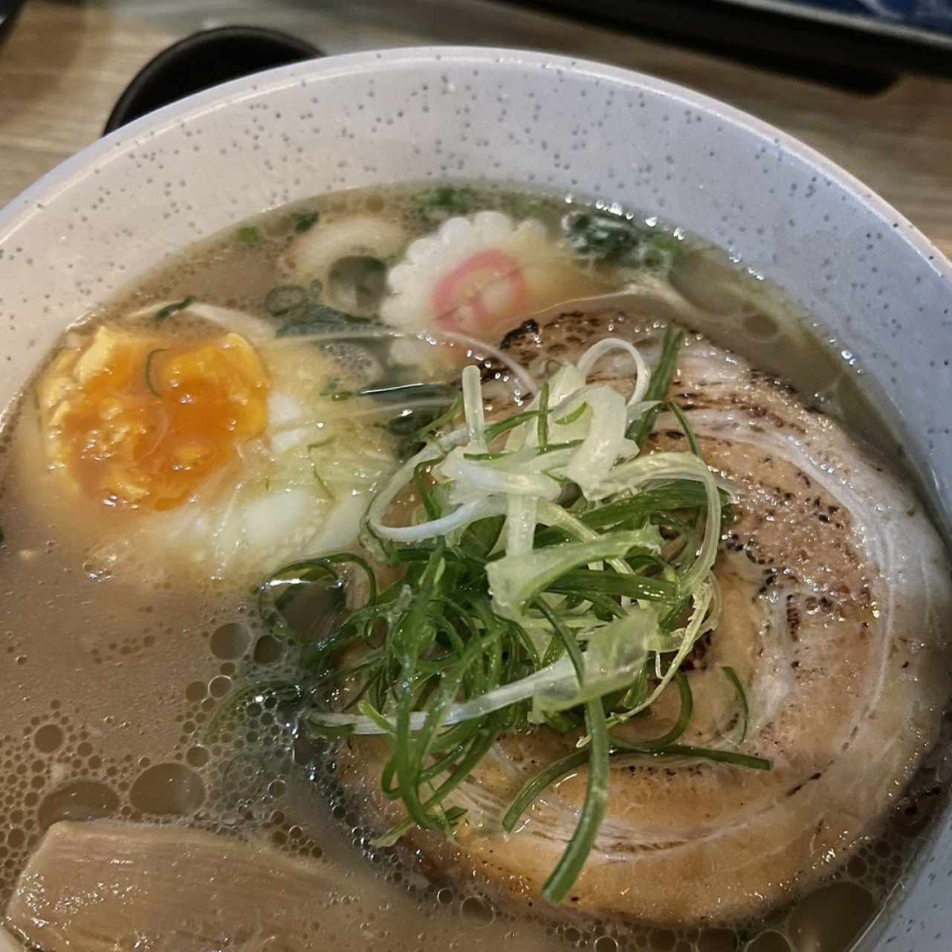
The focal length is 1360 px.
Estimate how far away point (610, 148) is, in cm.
24.2
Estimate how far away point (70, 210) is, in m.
0.223
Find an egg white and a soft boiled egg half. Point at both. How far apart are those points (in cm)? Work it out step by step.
Egg white: at (254, 487), depth ≈ 22.5 cm
Soft boiled egg half: at (209, 441), depth ≈ 22.6 cm
Difference across the image ≈ 1.1 cm
Depth difference = 22.6 − 22.5 = 0.1 cm
Total distance = √(difference across the image² + depth difference²) = √(1.1² + 0.1²) = 1.1 cm
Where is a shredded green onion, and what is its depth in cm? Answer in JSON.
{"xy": [520, 599], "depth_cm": 18.0}
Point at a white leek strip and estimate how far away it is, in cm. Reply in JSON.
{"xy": [544, 683], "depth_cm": 18.1}
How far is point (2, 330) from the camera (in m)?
0.223
